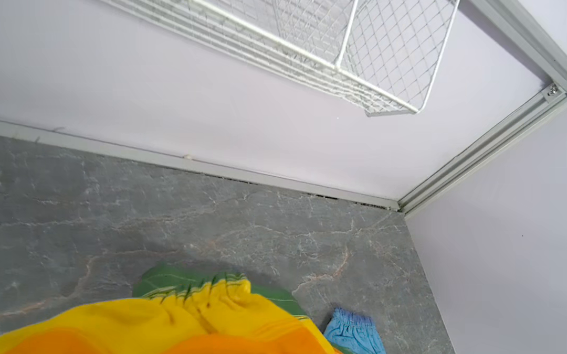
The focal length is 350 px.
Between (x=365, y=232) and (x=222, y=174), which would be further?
(x=365, y=232)

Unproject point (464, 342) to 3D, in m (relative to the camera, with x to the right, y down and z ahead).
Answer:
(0.372, 0.317, 0.658)

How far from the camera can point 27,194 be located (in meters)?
0.41

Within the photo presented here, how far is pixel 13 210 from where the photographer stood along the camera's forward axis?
0.39 metres

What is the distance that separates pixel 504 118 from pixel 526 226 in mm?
201

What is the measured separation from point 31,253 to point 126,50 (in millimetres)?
225

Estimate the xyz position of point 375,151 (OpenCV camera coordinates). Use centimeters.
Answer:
(17.9, -4.2, 67.3)

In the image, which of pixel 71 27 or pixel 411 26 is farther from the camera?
pixel 411 26

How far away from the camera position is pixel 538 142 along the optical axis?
2.079 ft

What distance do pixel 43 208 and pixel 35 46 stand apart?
155mm

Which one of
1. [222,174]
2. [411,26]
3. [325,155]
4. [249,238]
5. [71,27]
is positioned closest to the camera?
[71,27]

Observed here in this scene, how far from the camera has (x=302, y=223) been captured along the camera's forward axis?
60.3cm

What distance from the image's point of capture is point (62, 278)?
0.38 m

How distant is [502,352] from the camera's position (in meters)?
0.60

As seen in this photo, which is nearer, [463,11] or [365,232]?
[463,11]

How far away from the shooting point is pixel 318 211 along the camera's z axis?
0.64 m

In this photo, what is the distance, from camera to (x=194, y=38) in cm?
43.8

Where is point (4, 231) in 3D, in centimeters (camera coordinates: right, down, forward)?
(-27.3, 5.4, 37.8)

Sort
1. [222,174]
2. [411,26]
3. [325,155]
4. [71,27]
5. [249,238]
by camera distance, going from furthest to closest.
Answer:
[325,155] > [222,174] > [249,238] > [411,26] > [71,27]

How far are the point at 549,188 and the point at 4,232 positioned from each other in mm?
792

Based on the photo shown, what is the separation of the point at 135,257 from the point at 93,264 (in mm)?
42

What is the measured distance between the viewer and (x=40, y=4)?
1.255 ft

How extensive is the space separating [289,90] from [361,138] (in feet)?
0.58
